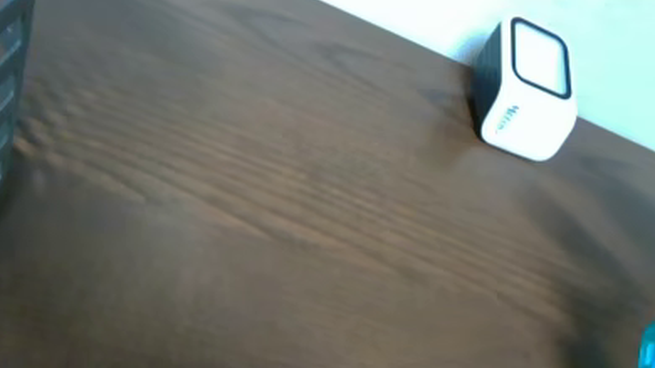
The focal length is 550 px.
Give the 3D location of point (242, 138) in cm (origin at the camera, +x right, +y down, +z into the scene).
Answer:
(-5.6, -3.0, 38.5)

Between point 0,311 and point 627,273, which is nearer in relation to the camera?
point 0,311

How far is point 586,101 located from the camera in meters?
0.623

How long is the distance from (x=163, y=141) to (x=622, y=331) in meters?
0.359

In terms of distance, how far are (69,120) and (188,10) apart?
0.171m

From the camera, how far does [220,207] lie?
33.4 centimetres

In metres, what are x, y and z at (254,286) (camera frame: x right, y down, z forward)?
(-0.039, 0.057, 0.302)

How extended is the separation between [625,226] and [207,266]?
0.412 meters

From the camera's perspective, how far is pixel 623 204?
534mm

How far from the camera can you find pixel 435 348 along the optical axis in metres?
0.316

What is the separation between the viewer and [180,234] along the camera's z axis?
1.017ft

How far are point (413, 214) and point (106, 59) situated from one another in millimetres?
233

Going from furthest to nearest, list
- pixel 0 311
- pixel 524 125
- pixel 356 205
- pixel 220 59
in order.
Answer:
pixel 524 125 > pixel 220 59 > pixel 356 205 > pixel 0 311

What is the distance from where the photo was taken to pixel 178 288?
285 mm

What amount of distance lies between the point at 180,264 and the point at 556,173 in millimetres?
383

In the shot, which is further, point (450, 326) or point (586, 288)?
point (586, 288)

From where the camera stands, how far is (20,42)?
205mm

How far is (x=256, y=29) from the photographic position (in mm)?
490

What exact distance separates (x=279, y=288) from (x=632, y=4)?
1.605ft

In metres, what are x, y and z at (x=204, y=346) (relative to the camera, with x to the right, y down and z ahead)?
(-0.059, 0.079, 0.267)

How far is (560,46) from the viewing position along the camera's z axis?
52.7 centimetres

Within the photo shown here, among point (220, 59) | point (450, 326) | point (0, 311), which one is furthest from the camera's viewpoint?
point (220, 59)

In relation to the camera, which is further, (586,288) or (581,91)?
(581,91)
